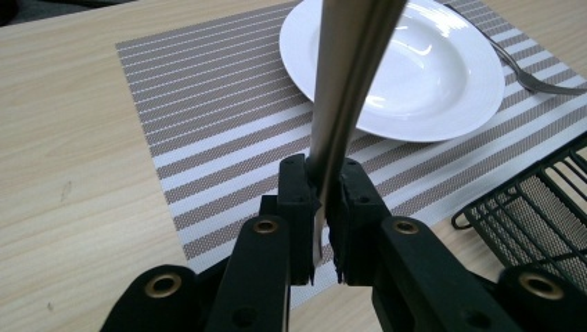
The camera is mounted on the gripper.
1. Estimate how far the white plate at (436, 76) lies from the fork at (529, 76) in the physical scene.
11.6 cm.
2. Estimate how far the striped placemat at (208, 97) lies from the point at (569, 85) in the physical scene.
39.1 cm.
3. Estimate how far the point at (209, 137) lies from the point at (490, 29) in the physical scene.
36.8 cm.
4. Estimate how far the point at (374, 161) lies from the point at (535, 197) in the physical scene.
13.3 cm.
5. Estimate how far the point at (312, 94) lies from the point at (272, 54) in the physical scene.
10.0 cm.
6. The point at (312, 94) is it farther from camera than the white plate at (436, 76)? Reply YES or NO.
NO.
